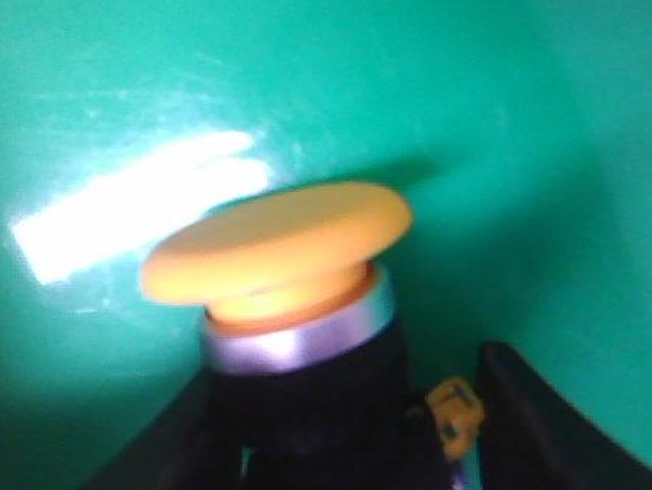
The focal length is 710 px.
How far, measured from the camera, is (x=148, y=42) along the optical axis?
0.12 metres

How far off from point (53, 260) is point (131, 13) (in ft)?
0.15

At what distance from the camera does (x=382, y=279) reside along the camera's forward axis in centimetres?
10.1

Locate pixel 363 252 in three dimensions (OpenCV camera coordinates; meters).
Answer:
(0.005, 0.001, 0.095)

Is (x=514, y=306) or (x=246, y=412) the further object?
(x=514, y=306)

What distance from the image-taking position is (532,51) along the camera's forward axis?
12.2cm

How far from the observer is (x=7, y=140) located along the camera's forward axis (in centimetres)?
12.5

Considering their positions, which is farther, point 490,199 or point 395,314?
point 490,199

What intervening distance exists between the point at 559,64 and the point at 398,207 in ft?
0.15

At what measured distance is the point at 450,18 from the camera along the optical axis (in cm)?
12.1

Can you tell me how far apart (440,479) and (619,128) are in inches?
2.72

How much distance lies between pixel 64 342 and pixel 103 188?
2.9cm

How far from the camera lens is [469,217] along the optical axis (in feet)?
0.41

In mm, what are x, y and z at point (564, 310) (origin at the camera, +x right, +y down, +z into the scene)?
(43, 12, 130)

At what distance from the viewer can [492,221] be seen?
0.13m

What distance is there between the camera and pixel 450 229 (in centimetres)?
12.7

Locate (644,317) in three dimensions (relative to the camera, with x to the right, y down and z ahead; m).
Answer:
(0.058, 0.013, 0.131)

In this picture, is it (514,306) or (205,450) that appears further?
(514,306)

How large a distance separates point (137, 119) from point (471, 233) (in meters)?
0.06

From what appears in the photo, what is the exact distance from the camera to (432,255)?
0.419ft

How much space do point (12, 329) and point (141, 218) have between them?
3.1cm
